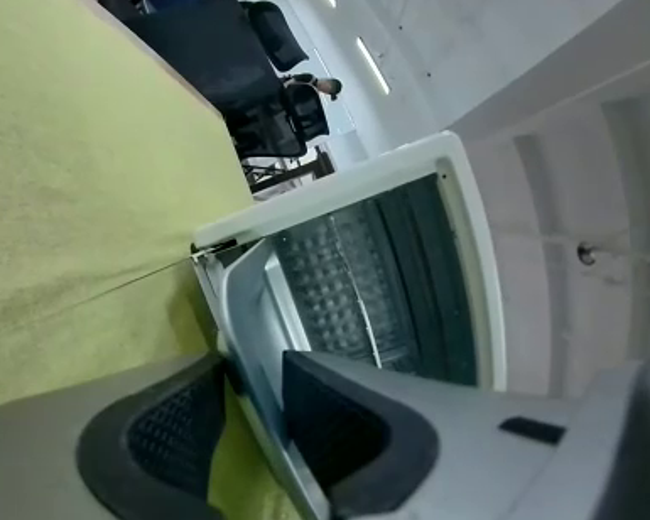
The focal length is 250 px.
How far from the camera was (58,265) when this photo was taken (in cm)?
8.9

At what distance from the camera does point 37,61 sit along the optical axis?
7.1 cm

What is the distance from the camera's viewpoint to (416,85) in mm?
4025

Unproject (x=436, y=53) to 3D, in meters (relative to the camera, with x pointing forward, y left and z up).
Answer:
(3.211, -1.890, 2.992)

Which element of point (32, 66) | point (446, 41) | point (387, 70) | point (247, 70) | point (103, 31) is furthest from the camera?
point (387, 70)

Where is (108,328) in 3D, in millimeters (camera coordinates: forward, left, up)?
(116, 124, -46)

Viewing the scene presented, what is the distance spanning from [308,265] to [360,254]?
9.8cm

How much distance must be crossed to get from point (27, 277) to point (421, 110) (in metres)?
5.352

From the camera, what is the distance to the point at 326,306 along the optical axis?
50.1 cm

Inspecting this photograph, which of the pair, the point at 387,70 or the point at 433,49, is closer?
the point at 433,49

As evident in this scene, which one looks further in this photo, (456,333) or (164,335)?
(456,333)

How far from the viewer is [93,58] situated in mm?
130

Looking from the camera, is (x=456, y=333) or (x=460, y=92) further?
(x=460, y=92)

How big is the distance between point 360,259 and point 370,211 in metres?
0.088

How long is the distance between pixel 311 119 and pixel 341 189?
3.893 feet

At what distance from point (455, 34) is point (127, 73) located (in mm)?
4273

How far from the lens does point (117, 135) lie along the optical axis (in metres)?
0.157

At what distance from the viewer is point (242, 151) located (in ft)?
4.670

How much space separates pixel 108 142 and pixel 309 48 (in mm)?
6050

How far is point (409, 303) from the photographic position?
453 millimetres

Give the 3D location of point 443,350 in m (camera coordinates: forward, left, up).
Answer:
(0.327, -0.152, -0.114)

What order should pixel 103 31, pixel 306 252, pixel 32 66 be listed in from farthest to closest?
1. pixel 306 252
2. pixel 103 31
3. pixel 32 66

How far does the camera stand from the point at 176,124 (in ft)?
0.935
